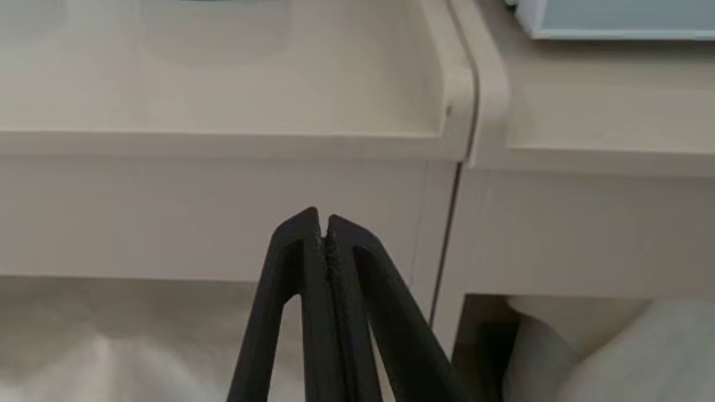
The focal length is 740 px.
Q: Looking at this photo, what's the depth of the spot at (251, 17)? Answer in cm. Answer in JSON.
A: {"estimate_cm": 50.0}
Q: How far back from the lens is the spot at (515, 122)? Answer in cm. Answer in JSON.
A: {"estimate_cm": 40.0}
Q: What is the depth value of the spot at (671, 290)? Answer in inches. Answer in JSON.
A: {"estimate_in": 17.8}
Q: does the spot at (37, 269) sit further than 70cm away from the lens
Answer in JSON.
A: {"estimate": false}
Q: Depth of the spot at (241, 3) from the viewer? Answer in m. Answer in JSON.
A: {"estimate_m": 0.519}
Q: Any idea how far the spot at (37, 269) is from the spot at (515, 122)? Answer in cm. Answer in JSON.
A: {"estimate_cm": 28.3}
